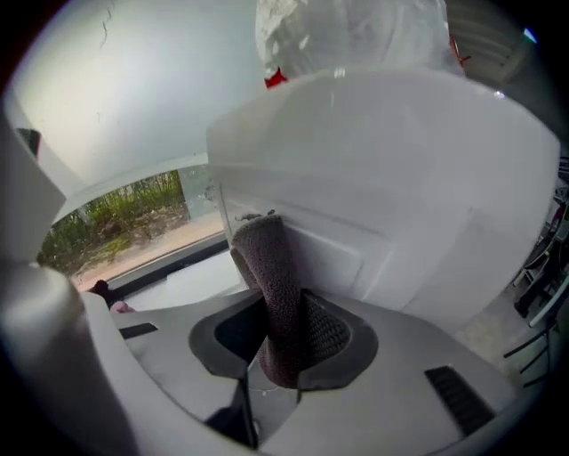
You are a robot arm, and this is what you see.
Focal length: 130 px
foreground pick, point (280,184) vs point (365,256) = Point (365,256).
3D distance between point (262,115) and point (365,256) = 0.109 meters.
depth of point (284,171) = 0.082 meters.
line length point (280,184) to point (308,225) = 0.033 meters.
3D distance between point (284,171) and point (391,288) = 0.095 meters.
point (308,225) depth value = 0.085 meters.
